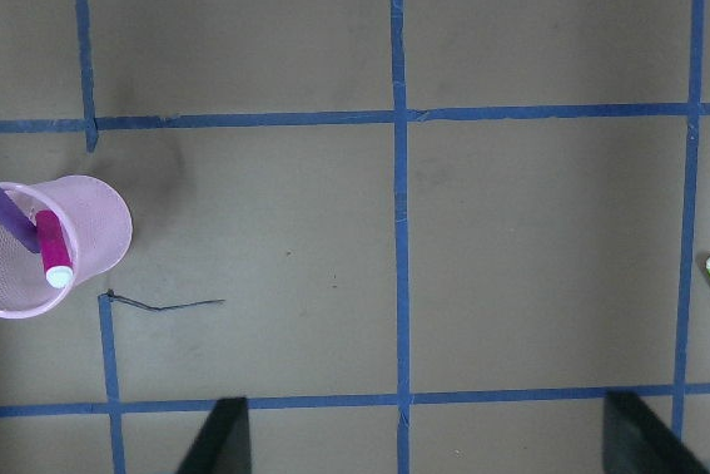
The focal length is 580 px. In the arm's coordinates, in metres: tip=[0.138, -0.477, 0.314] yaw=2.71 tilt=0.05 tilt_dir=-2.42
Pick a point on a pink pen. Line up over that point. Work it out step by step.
Pink pen: at (58, 266)
Going straight down, the gripper lands at: (387, 242)
Gap right in the picture ≈ -0.219 m
Gap up in the picture ≈ 0.003 m
Picture right, in the arm's axes = (cos(yaw), sin(yaw)) = (cos(2.71), sin(2.71)) = (-0.908, 0.418)
Picture up, in the arm's axes = (-sin(yaw), cos(yaw)) = (-0.418, -0.908)
Move = gap right * picture right + gap up * picture up = -0.219 * (-0.908, 0.418) + 0.003 * (-0.418, -0.908) = (0.198, -0.094) m
Goal = tip + move = (0.138, -0.477) + (0.198, -0.094) = (0.336, -0.571) m
Distance to move = sqrt(0.198^2 + (-0.094)^2) = 0.219 m
Lined up to begin with (within 0.02 m)? 0.219 >= 0.02, so no
